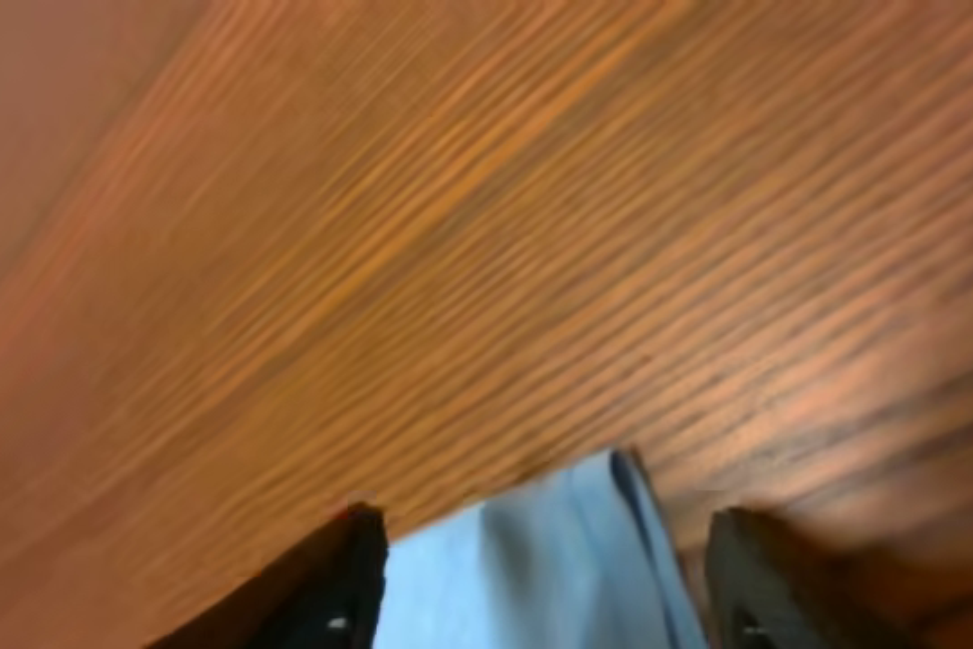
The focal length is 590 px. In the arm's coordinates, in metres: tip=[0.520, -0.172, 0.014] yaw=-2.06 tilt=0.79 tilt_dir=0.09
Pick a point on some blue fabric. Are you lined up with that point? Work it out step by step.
Blue fabric: pixel (543, 570)
Spot straight below the gripper: (602, 521)
Error right in the picture ≈ -0.014 m
Error up in the picture ≈ -0.011 m
Picture right, in the arm's axes = (cos(yaw), sin(yaw)) = (cos(-2.06), sin(-2.06)) = (-0.470, -0.883)
Picture up, in the arm's axes = (-sin(yaw), cos(yaw)) = (0.883, -0.470)
Move = error right · picture right + error up · picture up = -0.014 · (-0.470, -0.883) + (-0.011) · (0.883, -0.470) = (-0.003, 0.018) m
New position = tip + move = (0.520, -0.172) + (-0.003, 0.018) = (0.517, -0.154) m
Distance to move = √((-0.003)² + 0.018²) = 0.018 m
Lined up (within 0.02 m)? 0.018 < 0.02, so yes
